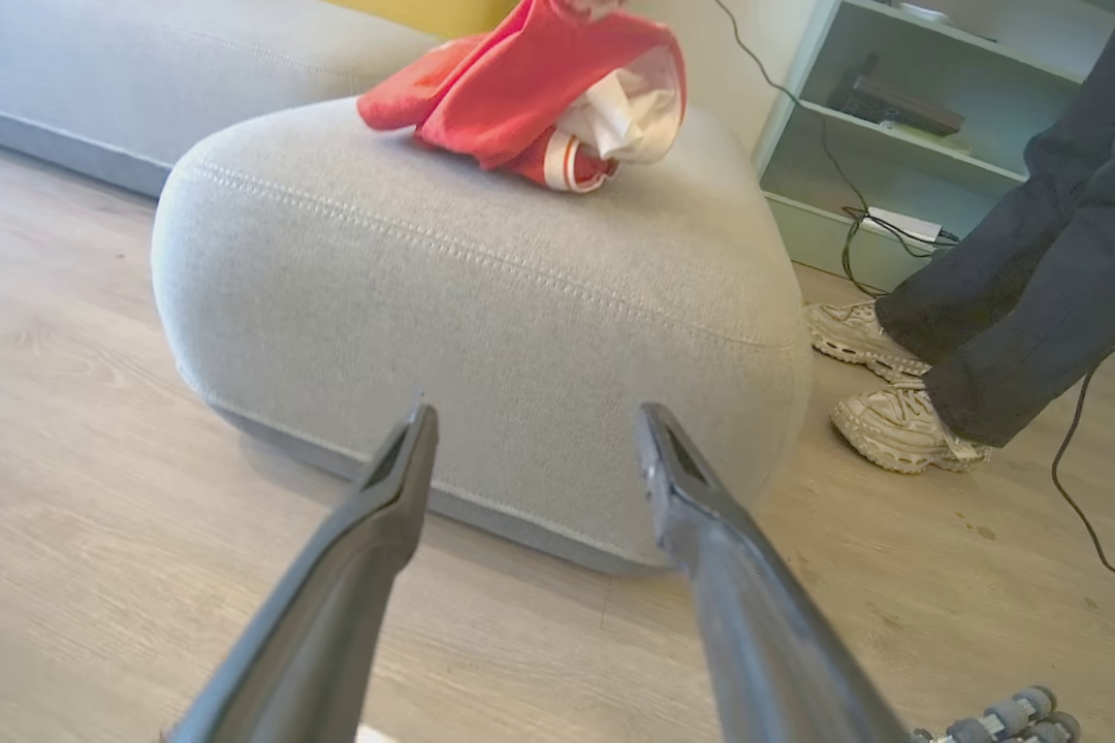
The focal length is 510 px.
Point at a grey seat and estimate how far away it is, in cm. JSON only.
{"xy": [475, 309], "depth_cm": 36.7}
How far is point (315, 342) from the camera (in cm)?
40.7
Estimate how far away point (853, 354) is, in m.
1.063
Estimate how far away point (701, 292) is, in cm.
36.6
